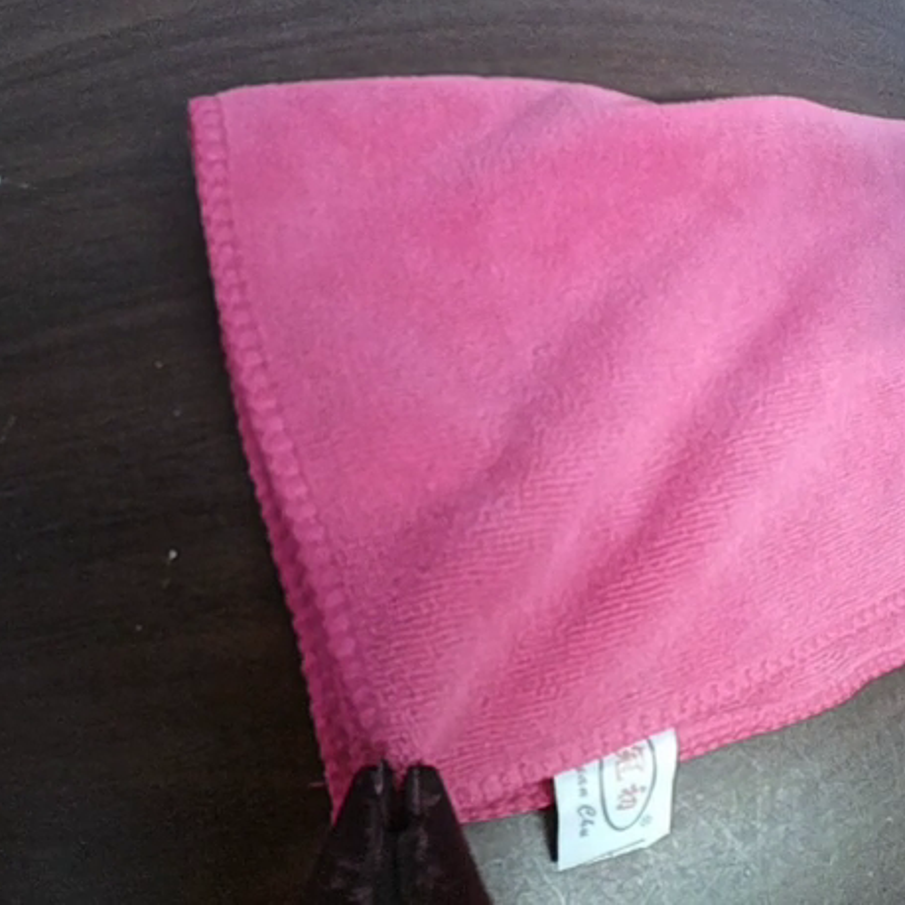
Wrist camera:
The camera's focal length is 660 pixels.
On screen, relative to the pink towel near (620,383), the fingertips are lower.
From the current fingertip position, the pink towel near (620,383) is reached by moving 2in to the right, 2in up and 2in forward.
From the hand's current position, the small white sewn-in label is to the right.
